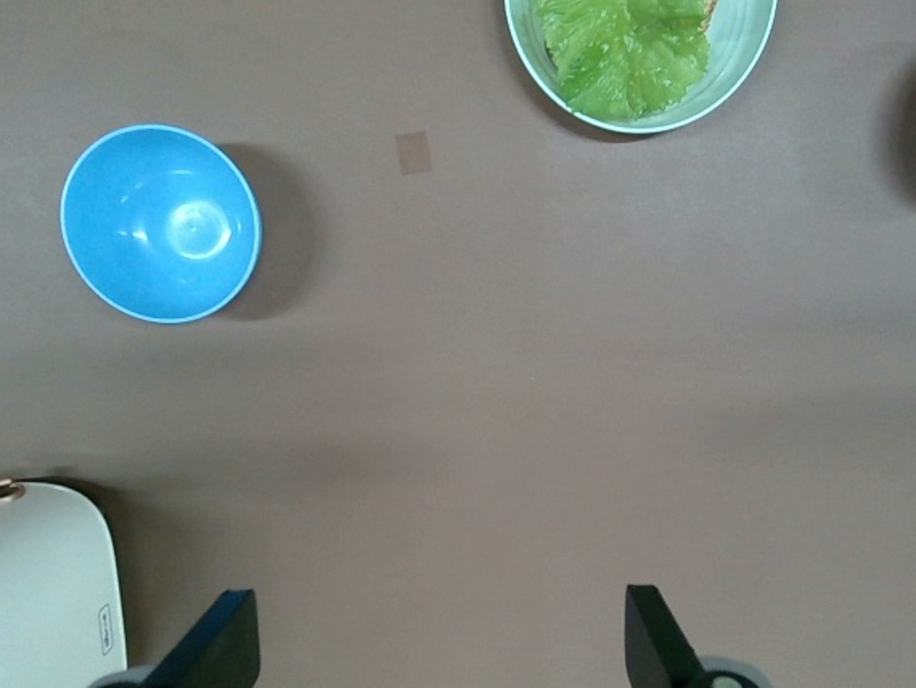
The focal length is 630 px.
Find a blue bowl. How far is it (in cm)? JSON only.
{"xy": [159, 211], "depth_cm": 46.9}
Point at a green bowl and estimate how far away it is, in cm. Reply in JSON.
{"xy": [744, 15], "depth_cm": 45.6}
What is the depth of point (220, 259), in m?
0.474
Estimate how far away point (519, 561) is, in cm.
54.6
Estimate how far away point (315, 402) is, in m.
0.511
